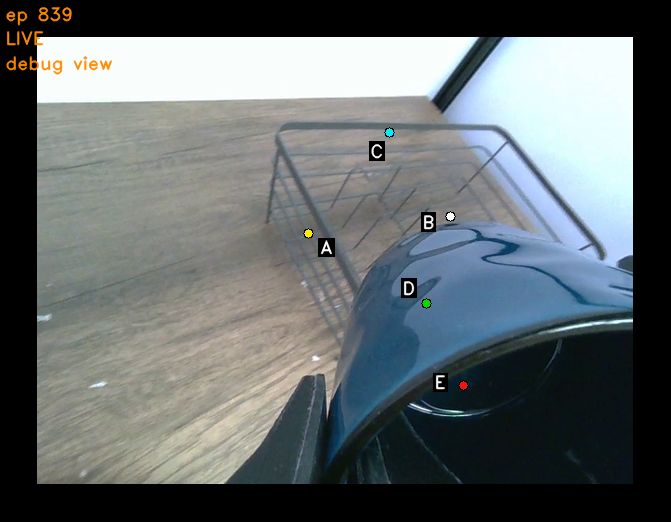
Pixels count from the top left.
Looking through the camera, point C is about sixty-four centimetres away.
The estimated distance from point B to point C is nineteen centimetres.
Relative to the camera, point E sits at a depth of fourteen centimetres.
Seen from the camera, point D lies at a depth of eight centimetres.
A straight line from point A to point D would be thirty-seven centimetres long.
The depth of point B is fifty-nine centimetres.
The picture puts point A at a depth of forty-four centimetres.
